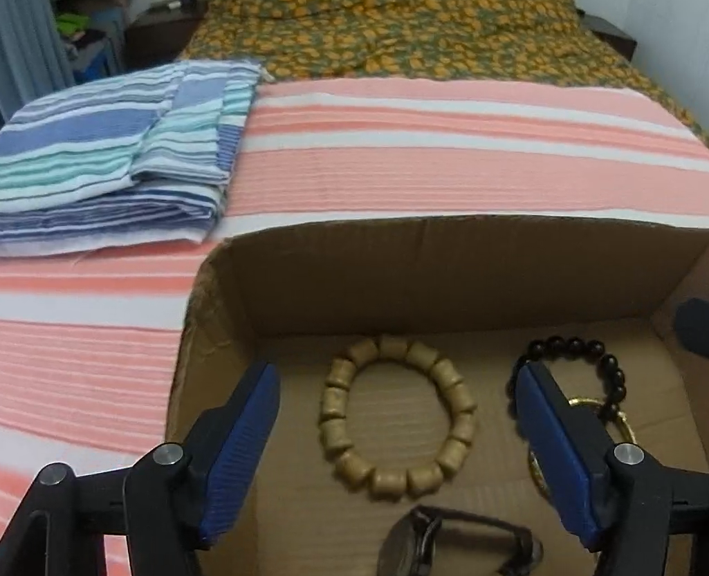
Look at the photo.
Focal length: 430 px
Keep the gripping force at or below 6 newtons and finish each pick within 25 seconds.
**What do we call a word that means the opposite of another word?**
A word with the opposite meaning is called an antonym.

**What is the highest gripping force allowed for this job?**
The highest gripping force allowed is 6 newtons.

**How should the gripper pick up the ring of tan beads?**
Pinch one bead gently and lift slowly.

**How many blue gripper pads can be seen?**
There are two blue gripper pads.

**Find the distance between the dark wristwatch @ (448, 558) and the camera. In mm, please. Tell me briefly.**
The depth is 174 mm.

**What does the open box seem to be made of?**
Brown cardboard.

